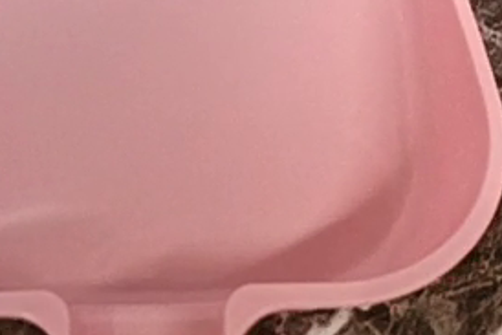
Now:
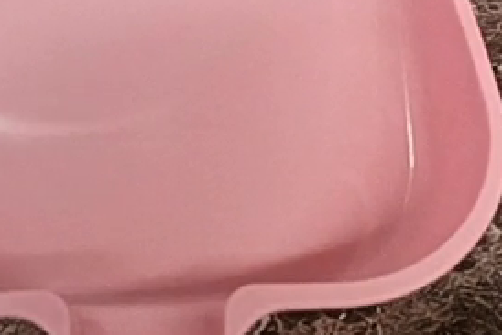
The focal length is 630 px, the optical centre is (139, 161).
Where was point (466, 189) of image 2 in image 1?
on the gripper
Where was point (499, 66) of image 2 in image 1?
out of view
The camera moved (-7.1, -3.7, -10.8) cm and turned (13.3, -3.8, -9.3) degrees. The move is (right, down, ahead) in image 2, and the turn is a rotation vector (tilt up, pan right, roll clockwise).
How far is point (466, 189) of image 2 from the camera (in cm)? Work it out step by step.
Same point in image 1: it moves with the camera, so can't triangulate
Estimated depth ~ 10.4 cm
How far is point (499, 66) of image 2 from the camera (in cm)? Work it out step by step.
Same point in image 1: out of view, so can't triangulate
Estimated depth ~ 35.5 cm
